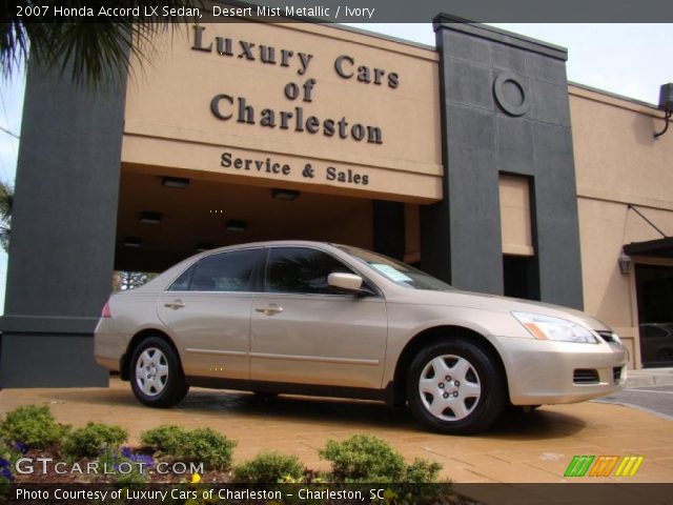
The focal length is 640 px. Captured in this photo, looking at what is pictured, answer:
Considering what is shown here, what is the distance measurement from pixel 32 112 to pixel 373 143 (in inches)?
201

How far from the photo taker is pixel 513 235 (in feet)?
37.9

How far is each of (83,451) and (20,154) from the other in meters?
5.76

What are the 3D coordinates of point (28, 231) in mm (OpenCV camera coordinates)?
(-3793, -253, 7887)

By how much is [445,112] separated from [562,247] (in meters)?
3.37

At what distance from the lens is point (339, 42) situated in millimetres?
10625

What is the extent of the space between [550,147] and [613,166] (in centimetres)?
189

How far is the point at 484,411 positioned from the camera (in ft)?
14.3

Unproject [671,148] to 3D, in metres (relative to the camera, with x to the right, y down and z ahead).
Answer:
(7.32, -2.26, 13.98)

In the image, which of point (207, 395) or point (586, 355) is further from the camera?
point (207, 395)

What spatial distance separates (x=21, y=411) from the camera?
3836mm

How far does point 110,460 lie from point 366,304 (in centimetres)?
242

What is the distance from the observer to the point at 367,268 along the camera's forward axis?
517 centimetres

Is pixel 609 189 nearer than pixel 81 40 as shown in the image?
No

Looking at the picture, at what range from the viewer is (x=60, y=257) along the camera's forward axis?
26.2ft

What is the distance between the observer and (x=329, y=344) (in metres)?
5.00

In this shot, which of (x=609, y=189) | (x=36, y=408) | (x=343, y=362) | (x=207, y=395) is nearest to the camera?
(x=36, y=408)

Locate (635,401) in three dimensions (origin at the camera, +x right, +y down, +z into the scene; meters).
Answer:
(3.29, 1.64, 7.03)

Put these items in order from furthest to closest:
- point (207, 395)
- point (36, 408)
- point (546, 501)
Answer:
point (207, 395), point (36, 408), point (546, 501)

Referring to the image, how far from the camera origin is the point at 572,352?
14.5ft

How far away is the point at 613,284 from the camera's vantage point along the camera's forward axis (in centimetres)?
1266

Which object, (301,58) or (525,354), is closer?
(525,354)

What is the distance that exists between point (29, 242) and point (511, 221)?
788 centimetres
